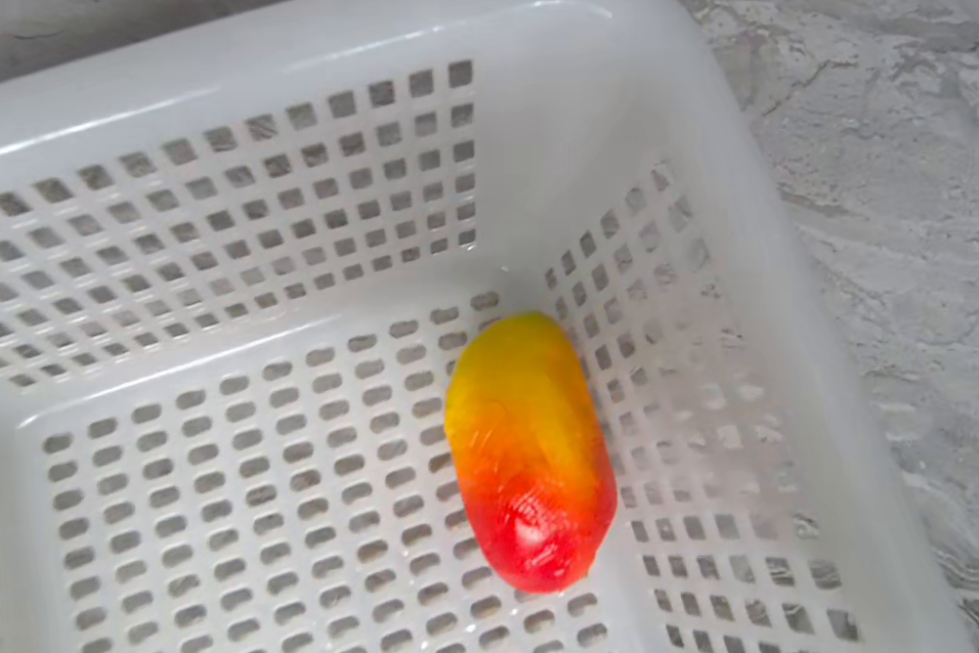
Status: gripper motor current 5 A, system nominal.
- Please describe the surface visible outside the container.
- The surface is grey with a mottled, stone-like pattern.
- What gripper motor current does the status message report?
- 5 A
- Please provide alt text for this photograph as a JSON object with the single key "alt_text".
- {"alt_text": "A yellow and red mango-like object lying in a white perforated plastic basket."}
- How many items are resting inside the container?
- One item
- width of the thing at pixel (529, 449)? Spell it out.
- two inches
